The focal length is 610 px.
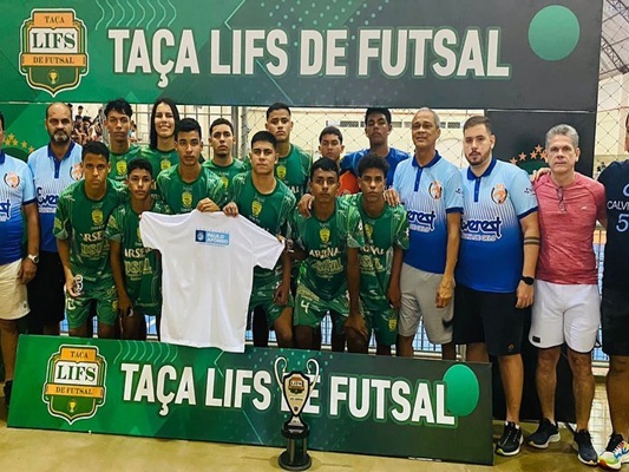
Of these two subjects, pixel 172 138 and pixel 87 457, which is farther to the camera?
pixel 172 138

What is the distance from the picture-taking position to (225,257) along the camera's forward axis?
377 centimetres

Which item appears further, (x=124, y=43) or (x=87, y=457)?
(x=124, y=43)

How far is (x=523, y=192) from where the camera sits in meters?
3.66

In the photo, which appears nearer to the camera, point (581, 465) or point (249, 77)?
point (581, 465)

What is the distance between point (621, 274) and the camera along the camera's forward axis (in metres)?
3.43

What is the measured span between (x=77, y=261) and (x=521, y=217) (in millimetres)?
2821

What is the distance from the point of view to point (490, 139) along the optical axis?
3694mm

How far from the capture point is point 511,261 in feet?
12.1

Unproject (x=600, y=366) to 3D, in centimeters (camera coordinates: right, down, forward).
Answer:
(239, 109, 515)

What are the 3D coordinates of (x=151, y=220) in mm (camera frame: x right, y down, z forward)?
(-1013, -99, 3744)

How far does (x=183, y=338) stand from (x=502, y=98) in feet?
8.61

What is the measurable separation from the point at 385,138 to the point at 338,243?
989 millimetres

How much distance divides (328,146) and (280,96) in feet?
1.62

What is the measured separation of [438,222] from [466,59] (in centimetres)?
116

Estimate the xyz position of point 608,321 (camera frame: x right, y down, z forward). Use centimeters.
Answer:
(166, 48, 347)

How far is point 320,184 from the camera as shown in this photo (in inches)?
142

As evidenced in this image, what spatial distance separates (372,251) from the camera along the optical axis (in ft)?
12.5

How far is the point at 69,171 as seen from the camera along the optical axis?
13.7ft

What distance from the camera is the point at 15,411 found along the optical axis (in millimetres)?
3846

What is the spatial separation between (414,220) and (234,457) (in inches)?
71.4
